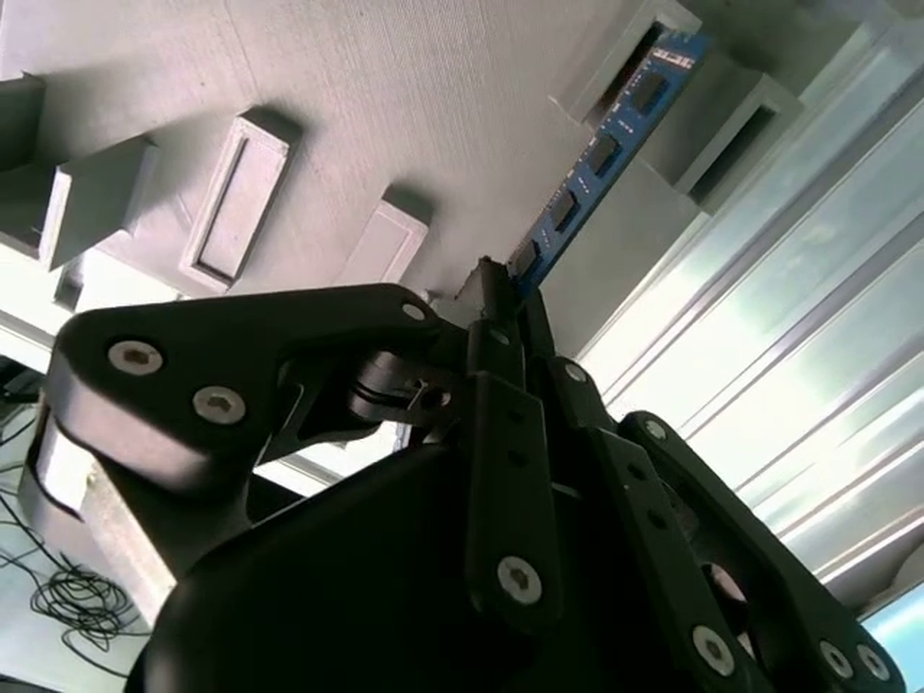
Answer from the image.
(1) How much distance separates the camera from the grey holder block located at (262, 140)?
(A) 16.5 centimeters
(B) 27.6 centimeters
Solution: (A) 16.5 centimeters
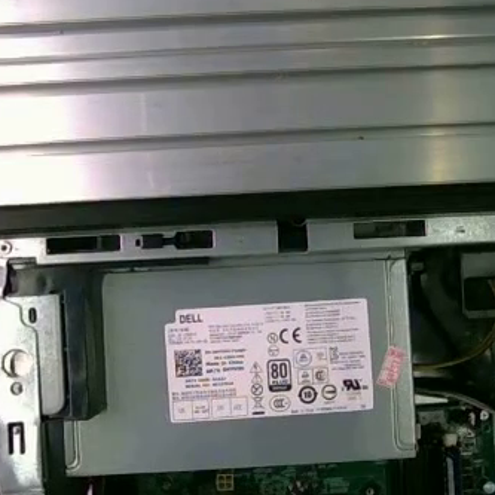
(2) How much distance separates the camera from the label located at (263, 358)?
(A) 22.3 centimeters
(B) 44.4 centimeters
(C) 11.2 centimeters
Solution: (A) 22.3 centimeters
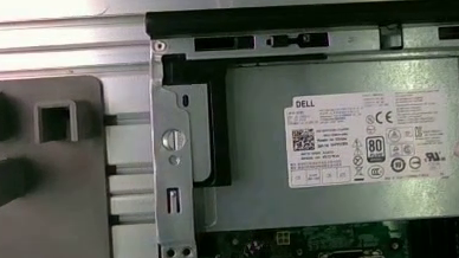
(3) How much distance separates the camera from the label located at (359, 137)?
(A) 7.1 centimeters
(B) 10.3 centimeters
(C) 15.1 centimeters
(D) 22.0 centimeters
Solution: (D) 22.0 centimeters
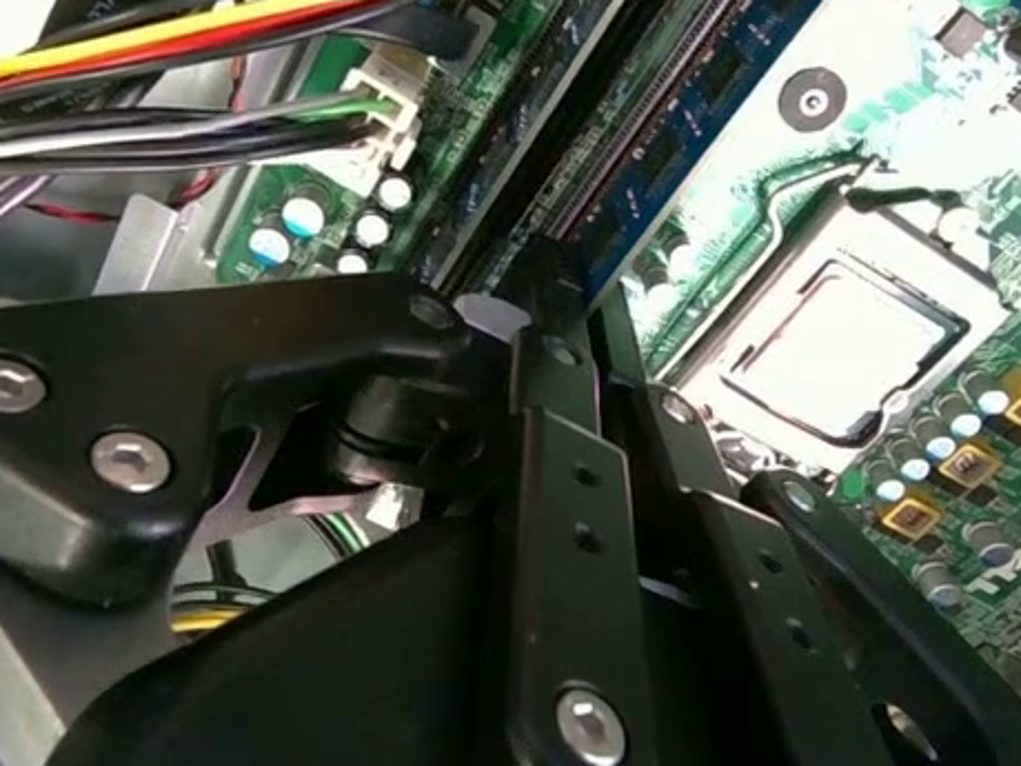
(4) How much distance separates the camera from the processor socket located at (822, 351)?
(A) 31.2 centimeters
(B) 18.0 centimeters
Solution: (B) 18.0 centimeters
